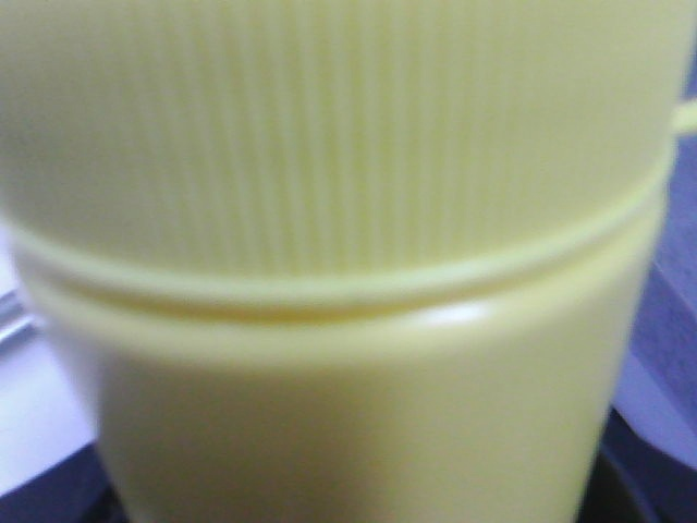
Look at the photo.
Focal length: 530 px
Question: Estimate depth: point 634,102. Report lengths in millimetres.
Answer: About 83 millimetres

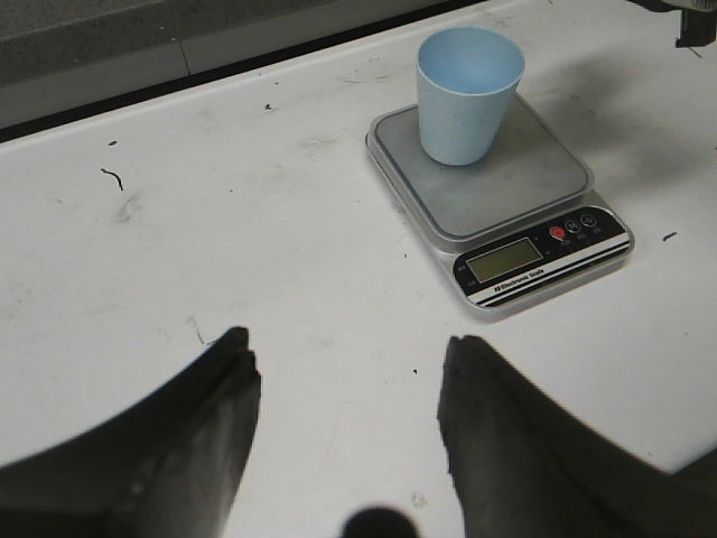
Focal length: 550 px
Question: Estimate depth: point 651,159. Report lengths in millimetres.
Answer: About 495 millimetres

